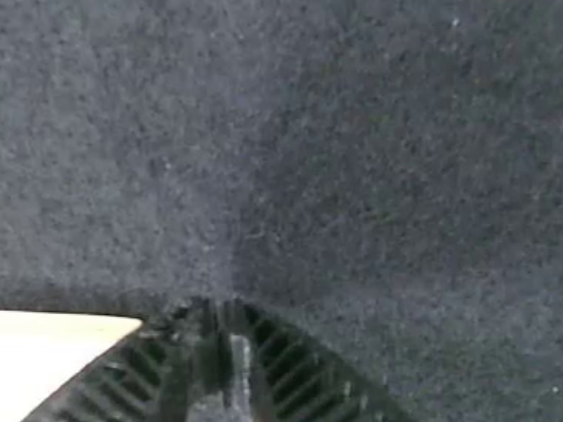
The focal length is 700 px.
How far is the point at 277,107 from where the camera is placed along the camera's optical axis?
119 mm

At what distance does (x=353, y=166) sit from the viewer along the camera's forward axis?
0.399 feet

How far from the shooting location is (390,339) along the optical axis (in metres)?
0.133

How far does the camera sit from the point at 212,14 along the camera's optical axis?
11.4 centimetres

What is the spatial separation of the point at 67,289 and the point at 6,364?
0.020 meters

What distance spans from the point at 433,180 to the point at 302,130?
0.024 metres

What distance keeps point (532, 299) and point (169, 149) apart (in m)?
0.071

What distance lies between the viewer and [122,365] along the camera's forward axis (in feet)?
0.351

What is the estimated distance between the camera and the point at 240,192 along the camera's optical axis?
12.5 cm

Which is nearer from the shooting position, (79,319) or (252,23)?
(252,23)

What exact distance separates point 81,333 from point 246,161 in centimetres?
4.8

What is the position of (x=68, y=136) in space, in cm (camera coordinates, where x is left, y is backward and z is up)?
(3.7, -12.3, 1.3)

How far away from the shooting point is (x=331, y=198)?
124 mm

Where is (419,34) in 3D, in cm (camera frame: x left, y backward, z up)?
(-2.2, -11.3, 2.8)

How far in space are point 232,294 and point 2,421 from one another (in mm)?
56

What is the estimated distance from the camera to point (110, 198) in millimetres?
127

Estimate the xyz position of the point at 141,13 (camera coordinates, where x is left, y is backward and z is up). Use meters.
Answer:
(0.023, -0.114, 0.032)

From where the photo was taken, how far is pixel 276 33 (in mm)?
114

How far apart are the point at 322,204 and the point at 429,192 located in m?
0.019
